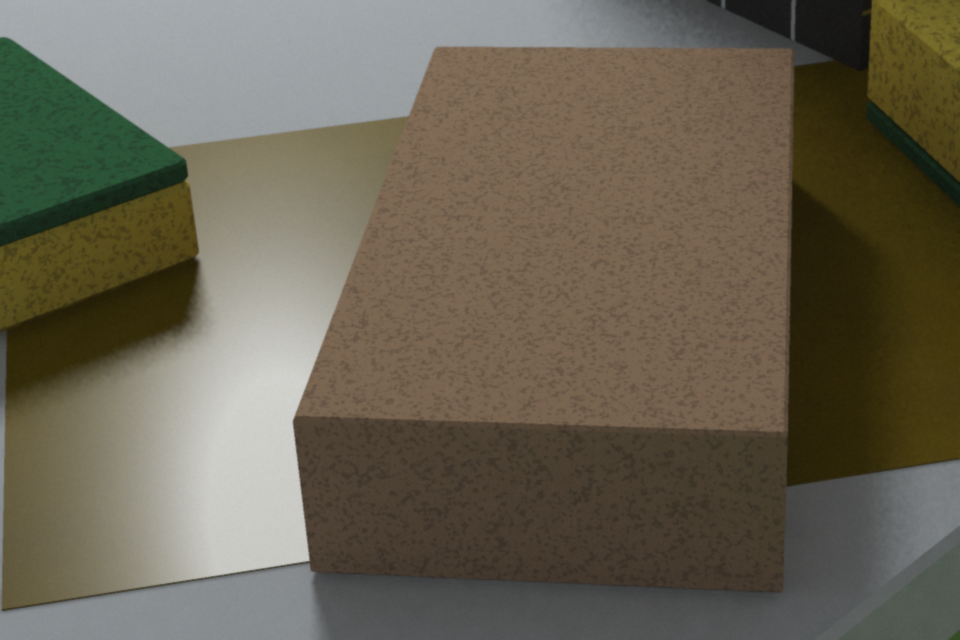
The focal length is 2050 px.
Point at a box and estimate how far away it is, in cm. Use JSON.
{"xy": [566, 328], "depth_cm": 43.4}
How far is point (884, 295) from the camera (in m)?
0.515
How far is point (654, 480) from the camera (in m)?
0.406
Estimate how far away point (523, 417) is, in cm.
40.6
